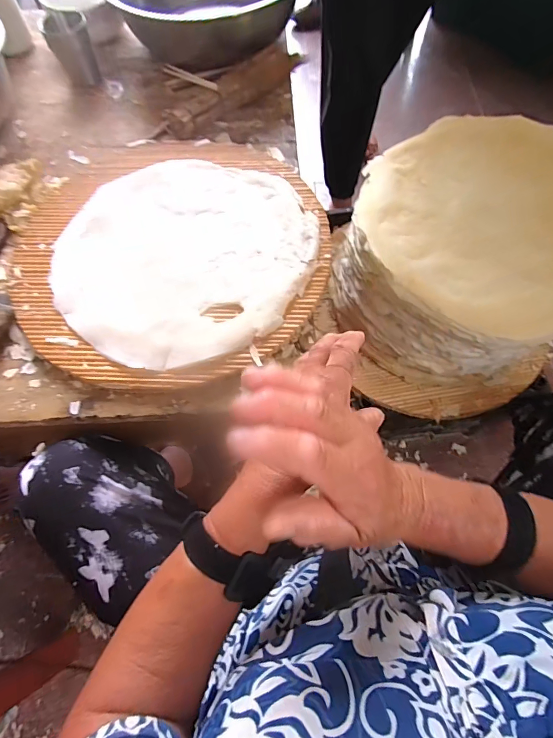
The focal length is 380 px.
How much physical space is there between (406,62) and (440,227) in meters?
1.75

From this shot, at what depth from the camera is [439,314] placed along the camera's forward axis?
1.521ft

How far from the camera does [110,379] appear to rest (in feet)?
1.46

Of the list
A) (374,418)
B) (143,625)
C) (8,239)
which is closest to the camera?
(143,625)

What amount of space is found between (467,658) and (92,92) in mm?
946

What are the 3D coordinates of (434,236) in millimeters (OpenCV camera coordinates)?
(206, -173, 501)

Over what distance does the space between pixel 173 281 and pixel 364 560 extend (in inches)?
15.10

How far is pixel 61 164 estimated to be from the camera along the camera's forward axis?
25.01 inches

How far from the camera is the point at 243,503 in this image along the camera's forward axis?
0.28 m

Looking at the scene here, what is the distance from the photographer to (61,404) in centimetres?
44.3

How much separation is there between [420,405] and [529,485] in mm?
193

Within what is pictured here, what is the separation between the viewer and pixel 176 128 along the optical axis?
629mm

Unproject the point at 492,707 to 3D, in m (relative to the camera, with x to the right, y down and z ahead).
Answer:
(0.104, 0.163, 0.185)

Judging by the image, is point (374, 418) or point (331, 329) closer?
point (374, 418)

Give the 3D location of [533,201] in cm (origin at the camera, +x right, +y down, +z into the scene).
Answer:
(33.4, -21.8, 49.8)

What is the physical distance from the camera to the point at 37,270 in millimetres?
511

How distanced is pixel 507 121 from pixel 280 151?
322 millimetres

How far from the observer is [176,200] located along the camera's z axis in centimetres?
55.2

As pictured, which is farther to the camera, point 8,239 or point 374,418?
point 8,239

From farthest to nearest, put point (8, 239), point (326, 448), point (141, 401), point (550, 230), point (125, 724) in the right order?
point (8, 239)
point (550, 230)
point (141, 401)
point (125, 724)
point (326, 448)

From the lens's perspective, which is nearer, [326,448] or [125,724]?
[326,448]

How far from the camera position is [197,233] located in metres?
0.53

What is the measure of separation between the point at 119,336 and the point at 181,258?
133 millimetres
